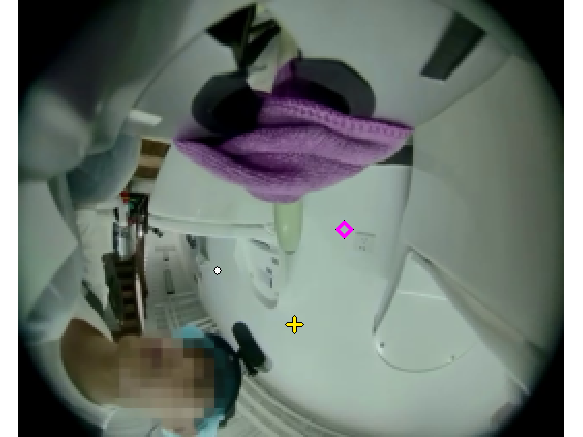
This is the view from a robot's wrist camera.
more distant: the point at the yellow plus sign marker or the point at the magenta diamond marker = the point at the yellow plus sign marker
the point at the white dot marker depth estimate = 58 inches
